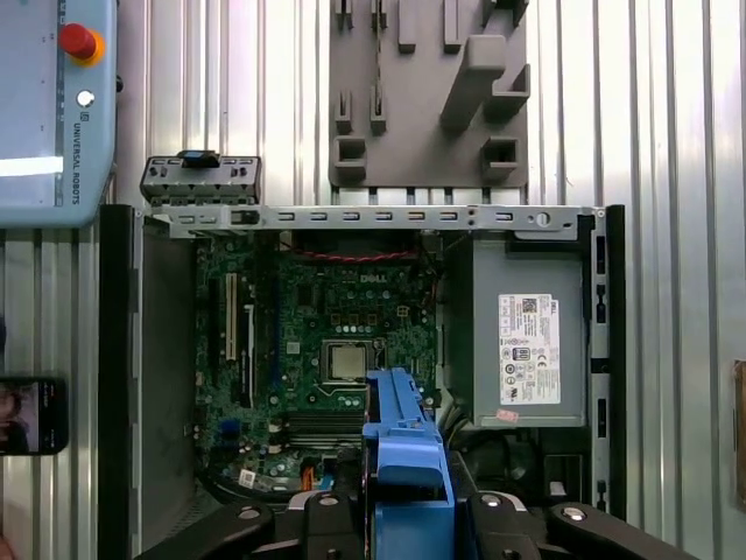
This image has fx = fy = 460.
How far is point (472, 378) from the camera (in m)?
0.329
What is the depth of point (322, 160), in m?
0.485
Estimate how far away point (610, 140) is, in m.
0.487
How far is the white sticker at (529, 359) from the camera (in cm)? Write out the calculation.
True size ≈ 7.7 cm
Edge pixels: (529, 294), (529, 404)
Size in the image = 404 - 294 = 110 px
Distance = focal length * true size / size in the image = 460 * 7.7 / 110 = 32.2 cm
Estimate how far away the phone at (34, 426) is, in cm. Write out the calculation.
True size ≈ 7.9 cm
Edge pixels: (34, 377), (34, 454)
Size in the image = 454 - 377 = 77 px
Distance = focal length * true size / size in the image = 460 * 7.9 / 77 = 47.2 cm
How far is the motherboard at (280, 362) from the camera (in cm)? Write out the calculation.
True size ≈ 24.1 cm
Edge pixels: (196, 362), (436, 364)
Size in the image = sqrt((436 - 196)^2 + (364 - 362)^2) = 240 px
Distance = focal length * true size / size in the image = 460 * 24.1 / 240 = 46.2 cm
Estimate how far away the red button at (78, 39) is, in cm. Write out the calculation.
True size ≈ 2.8 cm
Edge pixels: (71, 55), (84, 28)
Size in the image = sqrt((84 - 71)^2 + (55 - 28)^2) = 30 px
Distance = focal length * true size / size in the image = 460 * 2.8 / 30 = 42.9 cm
